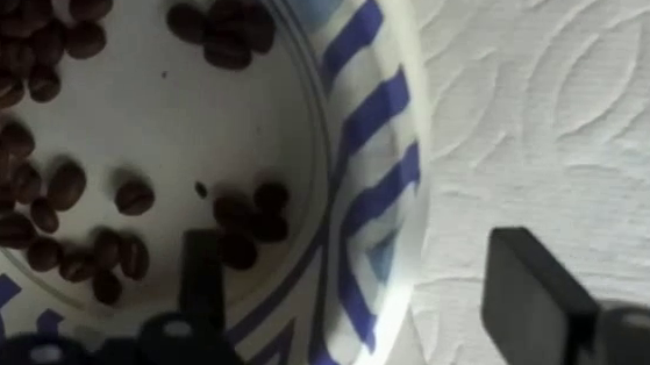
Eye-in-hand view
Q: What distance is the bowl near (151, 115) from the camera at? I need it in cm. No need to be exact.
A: 20
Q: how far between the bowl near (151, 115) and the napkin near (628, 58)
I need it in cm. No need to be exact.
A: 10
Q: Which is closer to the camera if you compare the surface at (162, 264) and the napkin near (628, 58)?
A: napkin near (628, 58)
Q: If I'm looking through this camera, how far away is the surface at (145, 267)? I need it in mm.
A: 216
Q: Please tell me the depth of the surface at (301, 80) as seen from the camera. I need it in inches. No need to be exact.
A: 7
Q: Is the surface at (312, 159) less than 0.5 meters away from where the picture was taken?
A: Yep
